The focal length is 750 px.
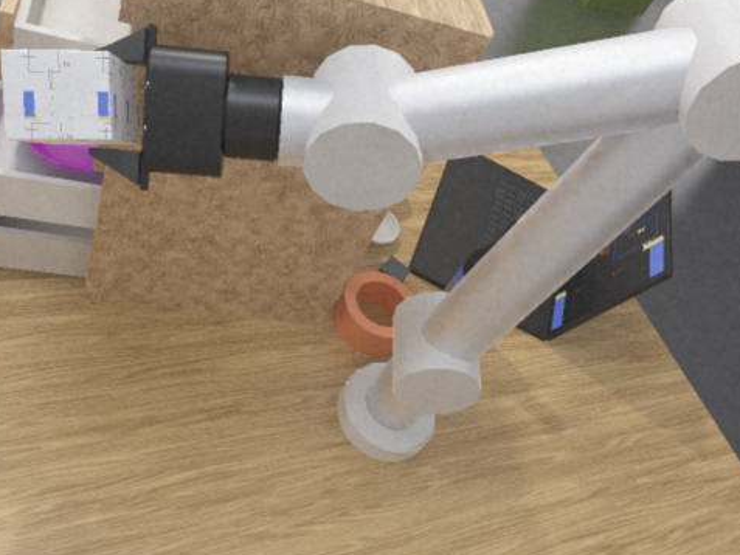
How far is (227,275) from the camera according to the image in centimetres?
91.2

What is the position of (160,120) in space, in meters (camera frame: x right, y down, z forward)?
(-0.163, -0.123, 0.581)

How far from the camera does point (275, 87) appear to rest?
59.3 centimetres

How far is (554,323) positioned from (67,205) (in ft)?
2.38

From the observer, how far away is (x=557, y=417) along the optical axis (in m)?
1.09

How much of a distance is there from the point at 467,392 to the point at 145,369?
1.236 feet

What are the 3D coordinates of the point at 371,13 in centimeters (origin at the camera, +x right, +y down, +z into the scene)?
(0.1, -22.8, 64.4)

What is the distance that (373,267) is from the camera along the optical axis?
44.49 inches

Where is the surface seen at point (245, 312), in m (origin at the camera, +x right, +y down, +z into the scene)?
(-0.162, 0.045, 0.979)

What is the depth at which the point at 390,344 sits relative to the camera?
101.4 cm

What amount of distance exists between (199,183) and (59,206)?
0.540 ft

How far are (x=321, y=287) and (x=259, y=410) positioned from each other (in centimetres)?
16.9

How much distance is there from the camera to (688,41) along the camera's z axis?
1.779 feet

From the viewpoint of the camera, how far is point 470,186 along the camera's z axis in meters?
1.32

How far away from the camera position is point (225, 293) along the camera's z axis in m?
0.94

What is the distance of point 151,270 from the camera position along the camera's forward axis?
2.907 ft
